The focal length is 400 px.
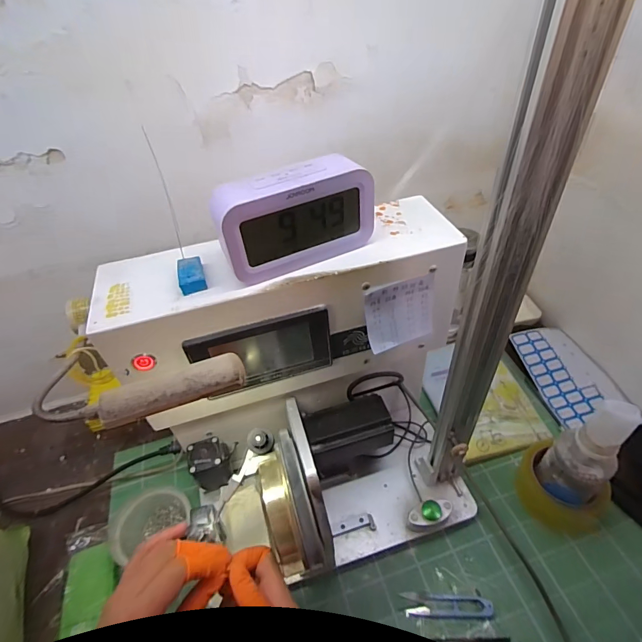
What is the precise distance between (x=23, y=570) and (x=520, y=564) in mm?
606

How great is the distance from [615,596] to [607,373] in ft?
1.054

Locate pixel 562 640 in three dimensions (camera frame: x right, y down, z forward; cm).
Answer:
(25.5, 33.8, 41.8)

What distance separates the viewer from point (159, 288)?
1.167ft

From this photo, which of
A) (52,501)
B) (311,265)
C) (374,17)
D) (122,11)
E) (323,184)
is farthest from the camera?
(52,501)

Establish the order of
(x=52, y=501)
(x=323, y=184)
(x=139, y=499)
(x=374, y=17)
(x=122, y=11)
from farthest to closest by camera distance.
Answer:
(x=52, y=501) > (x=139, y=499) > (x=374, y=17) > (x=122, y=11) > (x=323, y=184)

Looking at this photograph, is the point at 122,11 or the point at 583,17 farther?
the point at 122,11

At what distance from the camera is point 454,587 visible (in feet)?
1.531

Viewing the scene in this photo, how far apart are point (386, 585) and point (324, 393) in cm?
23.8

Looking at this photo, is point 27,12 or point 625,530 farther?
point 625,530

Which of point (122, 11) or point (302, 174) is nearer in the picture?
point (302, 174)

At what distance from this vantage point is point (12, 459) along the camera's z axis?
626 mm

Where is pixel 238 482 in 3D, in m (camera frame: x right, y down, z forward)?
(-0.084, 0.165, 0.403)

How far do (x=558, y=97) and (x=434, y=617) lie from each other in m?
0.514

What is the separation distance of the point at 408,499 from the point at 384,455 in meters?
0.065

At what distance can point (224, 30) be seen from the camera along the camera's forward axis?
0.441m

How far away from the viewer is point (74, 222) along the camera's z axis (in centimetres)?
52.3

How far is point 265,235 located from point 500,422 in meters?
0.469

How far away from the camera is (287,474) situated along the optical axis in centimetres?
36.8

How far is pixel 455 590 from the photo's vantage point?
46.4cm

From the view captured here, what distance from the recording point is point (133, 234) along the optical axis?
0.543 meters

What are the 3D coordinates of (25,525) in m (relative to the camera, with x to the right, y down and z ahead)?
(-0.406, 0.281, 0.542)

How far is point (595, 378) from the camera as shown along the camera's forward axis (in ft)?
2.090
